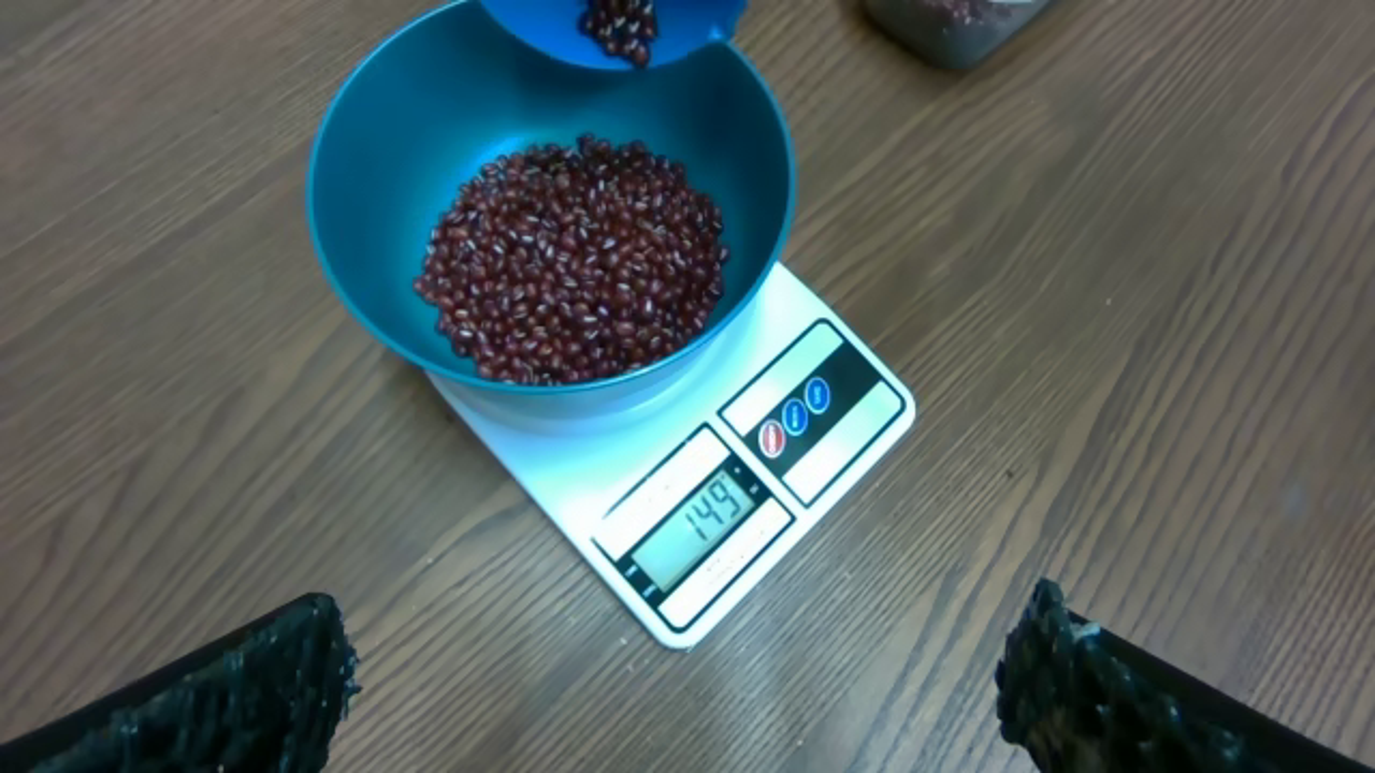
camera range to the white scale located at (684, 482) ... 291 millimetres
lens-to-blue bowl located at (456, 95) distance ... 284 millimetres
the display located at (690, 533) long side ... 52 millimetres
